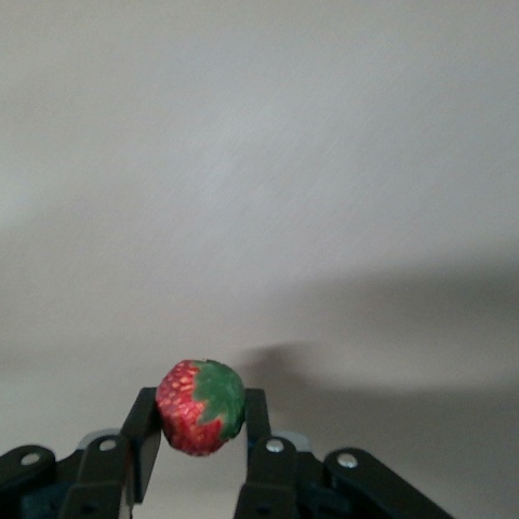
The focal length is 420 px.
**Quick check: width of the strawberry? Measure in cm. Round it. Format: JSON**
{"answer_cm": 3}

**the depth at the strawberry? Measure in cm. Round it. Format: JSON**
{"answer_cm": 14}

